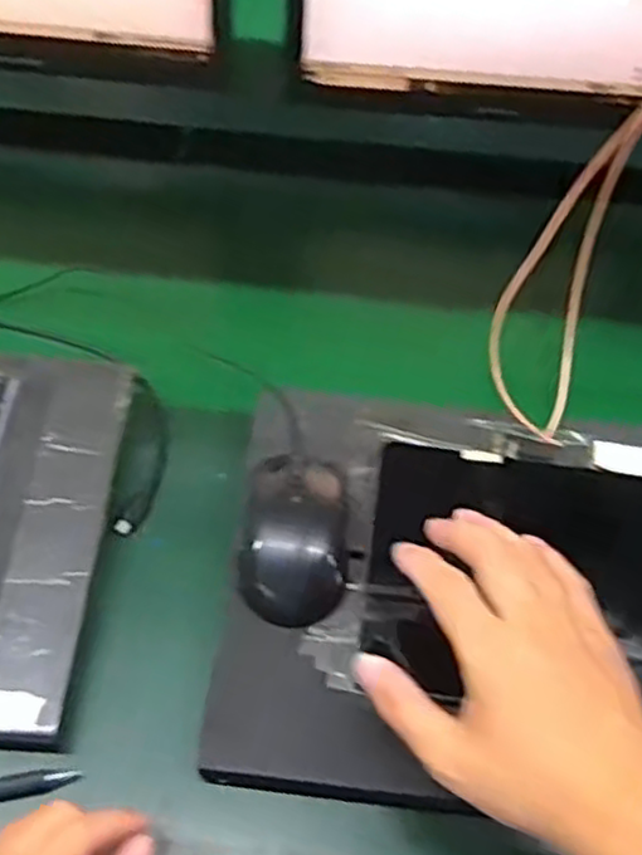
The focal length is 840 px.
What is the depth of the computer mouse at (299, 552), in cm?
50.6
